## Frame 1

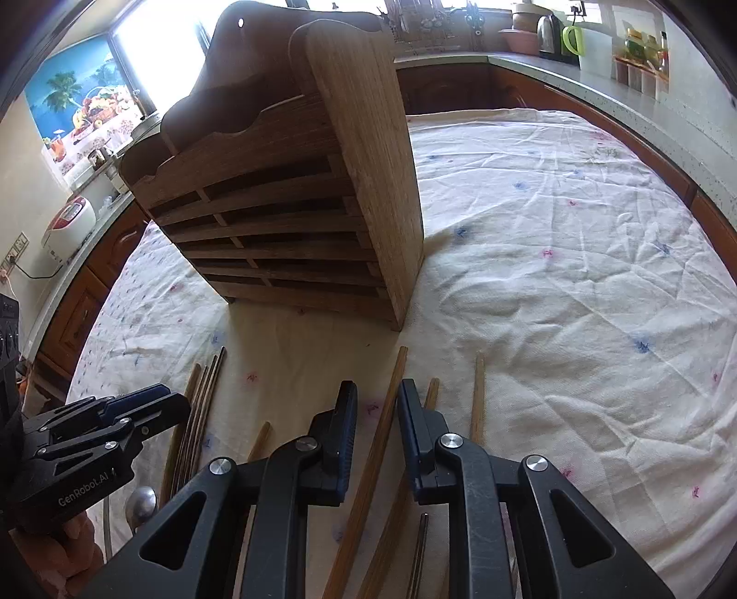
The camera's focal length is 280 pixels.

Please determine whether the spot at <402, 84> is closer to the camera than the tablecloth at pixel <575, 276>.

No

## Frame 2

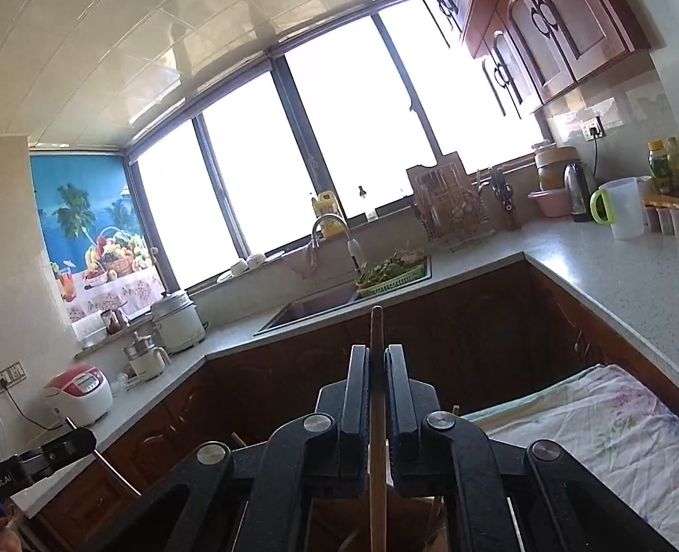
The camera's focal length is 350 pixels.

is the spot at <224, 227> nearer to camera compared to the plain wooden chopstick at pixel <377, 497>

No

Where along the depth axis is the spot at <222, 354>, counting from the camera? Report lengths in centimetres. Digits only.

146.9

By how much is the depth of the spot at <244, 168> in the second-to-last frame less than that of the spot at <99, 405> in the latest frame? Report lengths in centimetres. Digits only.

97.2

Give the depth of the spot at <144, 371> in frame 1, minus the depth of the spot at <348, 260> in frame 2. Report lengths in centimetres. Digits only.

-159.3

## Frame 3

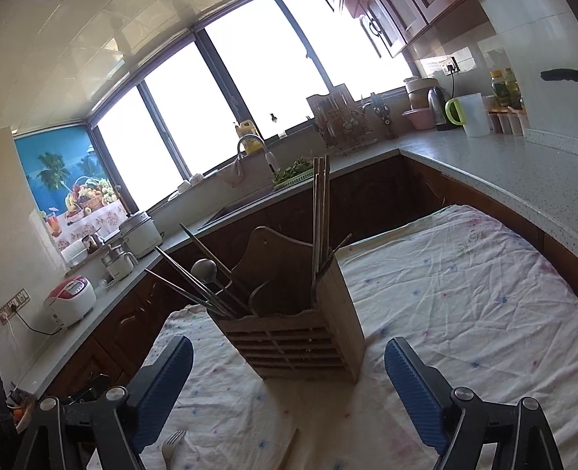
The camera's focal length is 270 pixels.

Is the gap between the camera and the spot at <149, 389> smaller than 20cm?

Yes

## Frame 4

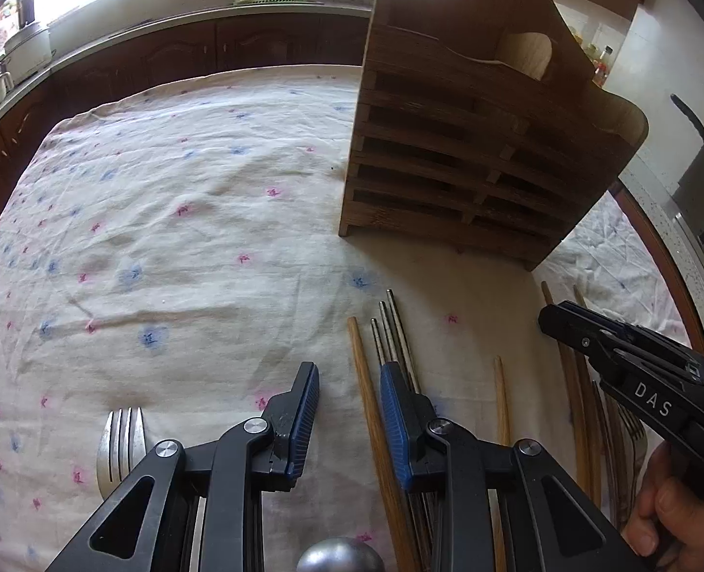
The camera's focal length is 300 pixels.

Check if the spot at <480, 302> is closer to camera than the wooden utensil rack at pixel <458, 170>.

No

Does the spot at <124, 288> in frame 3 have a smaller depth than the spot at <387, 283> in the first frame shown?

No

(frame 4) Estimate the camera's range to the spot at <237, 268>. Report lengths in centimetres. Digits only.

14.6

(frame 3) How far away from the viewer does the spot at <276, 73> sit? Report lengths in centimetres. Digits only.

170.8

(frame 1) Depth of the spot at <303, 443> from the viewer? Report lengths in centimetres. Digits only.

7.7

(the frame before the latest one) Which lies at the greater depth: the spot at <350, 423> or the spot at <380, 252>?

spot at <380, 252>

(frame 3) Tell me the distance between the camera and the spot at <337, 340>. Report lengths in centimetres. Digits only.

24.0

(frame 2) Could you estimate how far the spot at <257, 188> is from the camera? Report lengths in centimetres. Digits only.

206.1

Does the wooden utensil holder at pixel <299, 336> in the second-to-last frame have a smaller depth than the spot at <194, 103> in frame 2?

Yes

